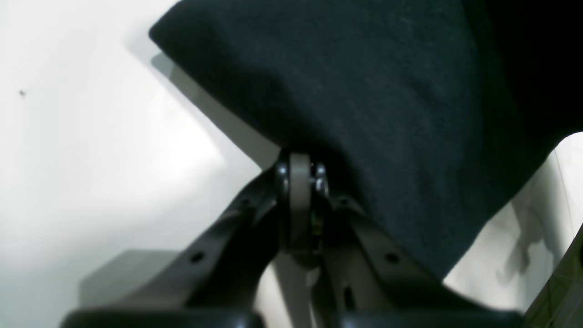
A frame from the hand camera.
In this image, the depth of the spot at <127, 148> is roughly 10.3 centimetres.
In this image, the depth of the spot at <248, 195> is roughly 9.3 centimetres.
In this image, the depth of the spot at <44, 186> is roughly 9.3 centimetres.
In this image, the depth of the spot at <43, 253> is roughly 9.3 centimetres.
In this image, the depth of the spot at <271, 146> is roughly 12.2 centimetres.
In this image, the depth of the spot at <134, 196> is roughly 10.3 centimetres.
